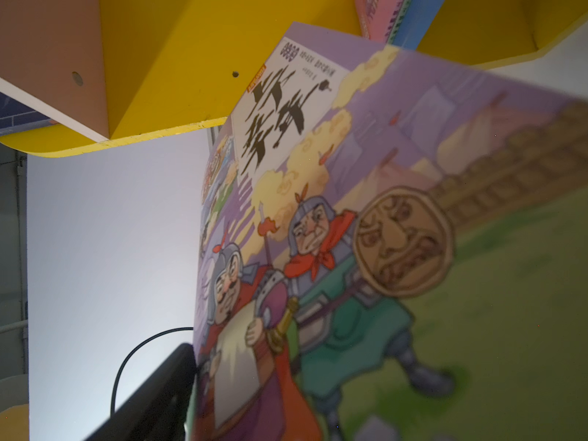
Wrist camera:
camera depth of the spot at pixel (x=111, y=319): 593mm
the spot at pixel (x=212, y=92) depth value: 226mm
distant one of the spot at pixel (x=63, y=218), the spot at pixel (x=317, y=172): The spot at pixel (x=63, y=218)
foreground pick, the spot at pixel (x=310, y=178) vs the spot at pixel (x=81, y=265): The spot at pixel (x=310, y=178)
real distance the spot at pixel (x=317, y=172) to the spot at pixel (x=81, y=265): 772mm
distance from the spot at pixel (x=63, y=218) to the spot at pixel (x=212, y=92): 676mm
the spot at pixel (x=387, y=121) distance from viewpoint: 73mm
